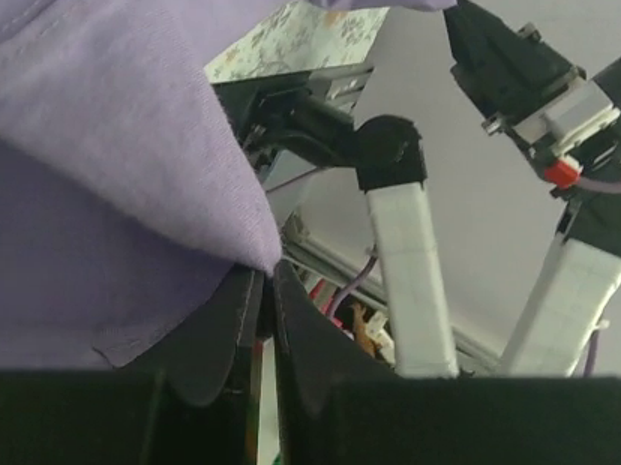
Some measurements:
**Is the spot at pixel (x=398, y=183) less than 0.2m out from the lens? (Y/N)**
N

**Using depth, how far is the spot at pixel (x=416, y=402) from the spot at pixel (x=398, y=183)? Report lengths in meters. Digits only.**
0.534

**quick q: the spot at pixel (x=293, y=330) under 0.22m from the cam? (Y/N)**
Y

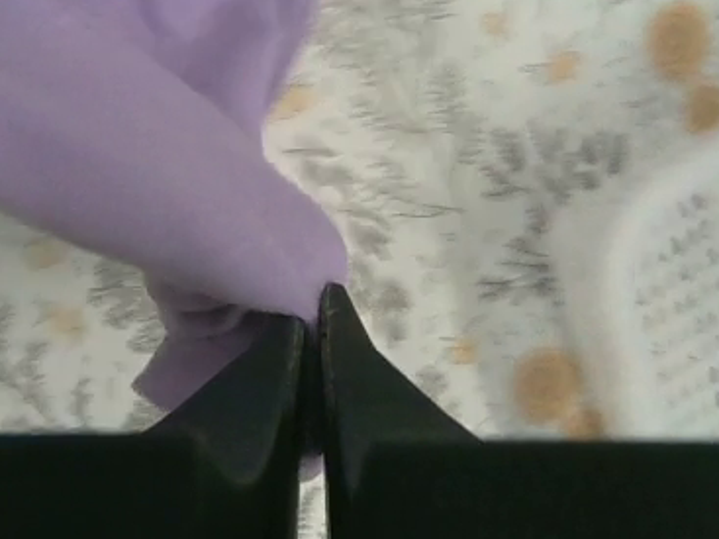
**Is the spot at pixel (x=455, y=293) less than 0.66m out from the lens? (Y/N)**
Y

**Using depth, how far is the spot at pixel (x=400, y=57) from the spot at pixel (x=388, y=4)? Report lengths in meters. Digits only.**
0.023

**quick q: the spot at pixel (x=649, y=193) under 0.18m from the cam? (Y/N)**
N

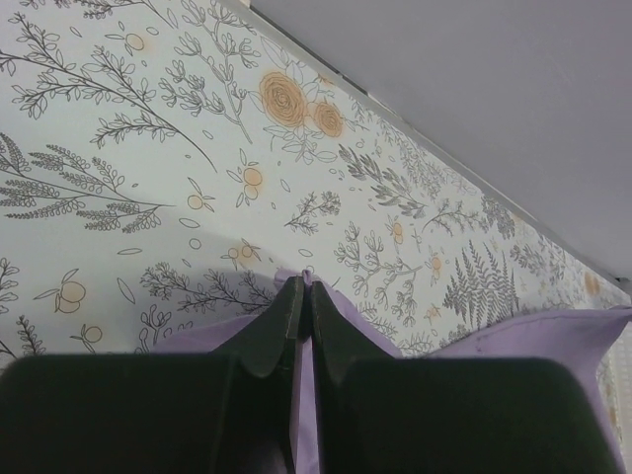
**Is the spot at pixel (x=492, y=229) less than 0.3m out from the lens? (Y/N)**
N

**Using depth, how far is the spot at pixel (x=492, y=229) from the spot at pixel (x=51, y=297)? Report lengths in meters. Digits only.**
0.415

**quick q: the spot at pixel (x=531, y=19) under 0.2m from the cam? (Y/N)**
N

